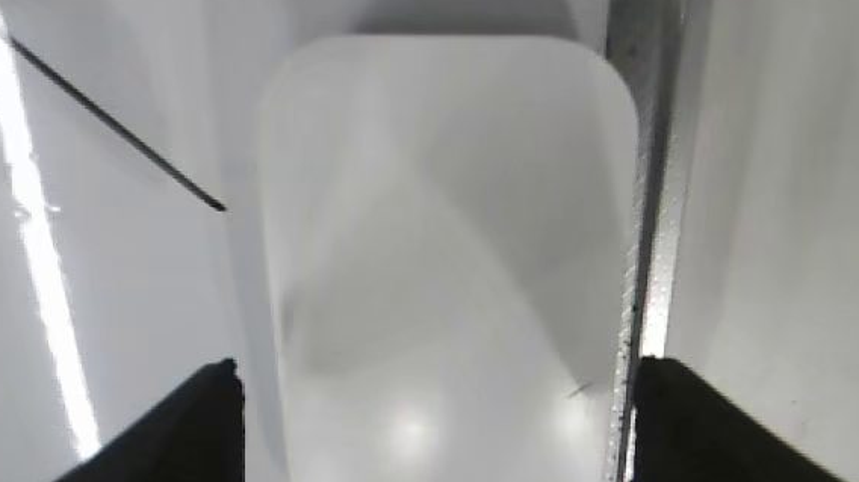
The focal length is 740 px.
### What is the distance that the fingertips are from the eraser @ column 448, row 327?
2.1 centimetres away.

